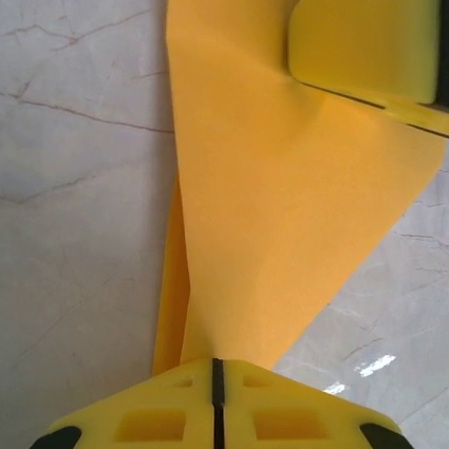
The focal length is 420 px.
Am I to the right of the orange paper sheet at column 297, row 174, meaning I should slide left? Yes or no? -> No
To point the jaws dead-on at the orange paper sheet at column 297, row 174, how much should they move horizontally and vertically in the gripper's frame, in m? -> Right 0.020 m, then up 0.038 m
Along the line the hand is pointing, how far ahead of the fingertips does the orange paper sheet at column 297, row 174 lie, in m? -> Roughly 0.030 m
